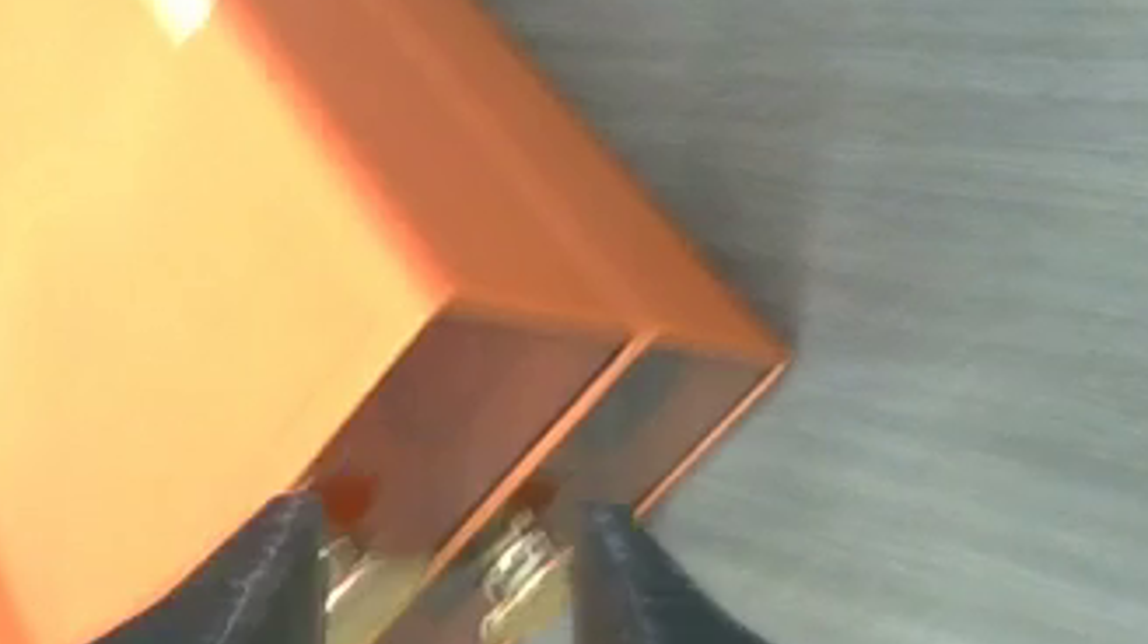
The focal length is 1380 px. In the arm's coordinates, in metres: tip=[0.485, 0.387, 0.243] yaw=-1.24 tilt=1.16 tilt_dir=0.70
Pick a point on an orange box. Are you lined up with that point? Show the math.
Orange box: at (194, 215)
Going straight down, the gripper lands at: (1051, 555)
Error right in the image ≈ -0.132 m
Error up in the image ≈ 0.071 m
Image right, in the arm's axes = (cos(yaw), sin(yaw)) = (cos(-1.24), sin(-1.24)) = (0.325, -0.946)
Image up, in the arm's axes = (-sin(yaw), cos(yaw)) = (0.946, 0.325)
Move = error right · image right + error up · image up = -0.132 · (0.325, -0.946) + 0.071 · (0.946, 0.325) = (0.024, 0.148) m
Goal = tip + move = (0.485, 0.387) + (0.024, 0.148) = (0.509, 0.535) m
Length of the move = √(0.024² + 0.148²) = 0.150 m
Lined up (within 0.02 m)? 0.150 ≥ 0.02, so no
